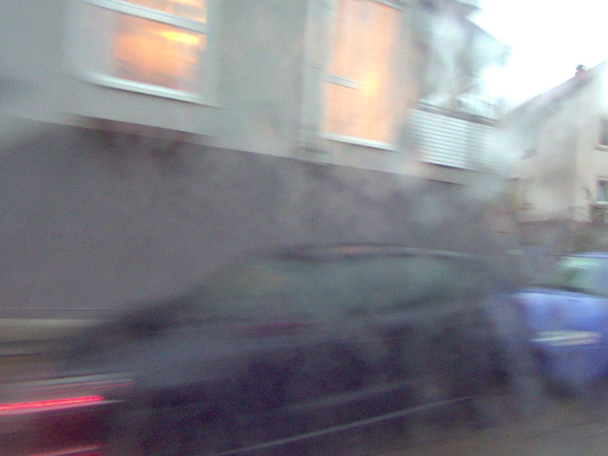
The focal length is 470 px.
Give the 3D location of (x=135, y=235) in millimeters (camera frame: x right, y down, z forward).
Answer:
(-2280, 101, 6710)

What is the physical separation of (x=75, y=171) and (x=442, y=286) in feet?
16.8

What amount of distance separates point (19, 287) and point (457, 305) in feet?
18.1

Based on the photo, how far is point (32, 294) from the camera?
6.37 meters

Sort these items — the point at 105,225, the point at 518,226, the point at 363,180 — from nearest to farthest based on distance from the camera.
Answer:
the point at 105,225 < the point at 363,180 < the point at 518,226

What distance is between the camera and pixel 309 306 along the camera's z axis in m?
3.08

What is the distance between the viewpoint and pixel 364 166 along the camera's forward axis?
25.6 feet

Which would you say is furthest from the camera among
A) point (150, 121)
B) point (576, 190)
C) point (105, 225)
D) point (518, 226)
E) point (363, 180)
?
point (576, 190)

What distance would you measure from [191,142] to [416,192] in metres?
3.94

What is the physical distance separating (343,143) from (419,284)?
168 inches

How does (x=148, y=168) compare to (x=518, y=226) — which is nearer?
(x=148, y=168)

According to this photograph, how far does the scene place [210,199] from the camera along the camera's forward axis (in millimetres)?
7041

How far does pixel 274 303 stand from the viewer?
2.98 m

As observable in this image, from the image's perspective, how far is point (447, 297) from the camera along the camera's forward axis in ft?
11.5

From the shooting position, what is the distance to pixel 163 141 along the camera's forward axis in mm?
6805

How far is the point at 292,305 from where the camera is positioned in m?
3.00

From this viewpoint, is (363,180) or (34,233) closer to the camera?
(34,233)

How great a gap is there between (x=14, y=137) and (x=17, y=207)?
833 millimetres

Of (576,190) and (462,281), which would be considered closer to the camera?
(462,281)

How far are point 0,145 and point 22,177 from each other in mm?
434

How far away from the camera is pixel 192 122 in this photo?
6270 mm

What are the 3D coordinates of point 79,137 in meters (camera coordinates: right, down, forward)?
(-2.91, -1.13, 6.55)

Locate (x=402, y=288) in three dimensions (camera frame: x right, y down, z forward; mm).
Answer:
(824, 480, 3809)
